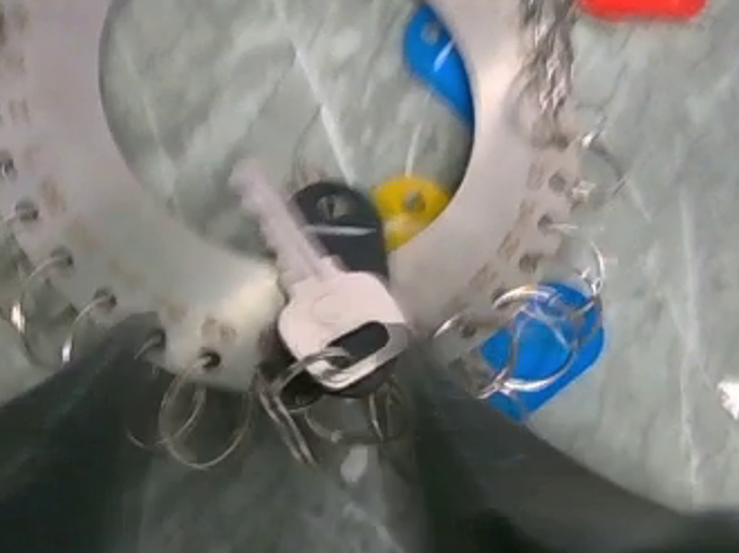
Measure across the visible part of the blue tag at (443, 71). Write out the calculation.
Actual size: about 2.8 cm
Opposite edges: (410, 21), (472, 114)
Apparent size = sqrt((472 - 410)^2 + (114 - 21)^2) = 112 px
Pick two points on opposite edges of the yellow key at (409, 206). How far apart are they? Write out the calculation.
Actual size: about 1.3 cm
Opposite edges: (391, 180), (422, 226)
Apparent size = sqrt((422 - 391)^2 + (226 - 180)^2) = 55 px
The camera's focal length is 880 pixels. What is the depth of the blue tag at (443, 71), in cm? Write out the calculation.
Depth = focal length * actual size / apparent size = 880 * 2.8 / 112 = 22.0 cm
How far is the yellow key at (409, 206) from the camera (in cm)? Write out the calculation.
Depth = focal length * actual size / apparent size = 880 * 1.3 / 55 = 20.8 cm
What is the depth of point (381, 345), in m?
0.17
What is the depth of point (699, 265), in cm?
23.1
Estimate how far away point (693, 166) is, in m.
0.24
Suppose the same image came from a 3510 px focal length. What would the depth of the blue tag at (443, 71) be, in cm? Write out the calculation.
Depth = focal length * actual size / apparent size = 3510 * 2.8 / 112 = 87.8 cm
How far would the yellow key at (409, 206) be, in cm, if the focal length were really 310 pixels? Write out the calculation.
Depth = focal length * actual size / apparent size = 310 * 1.3 / 55 = 7.3 cm
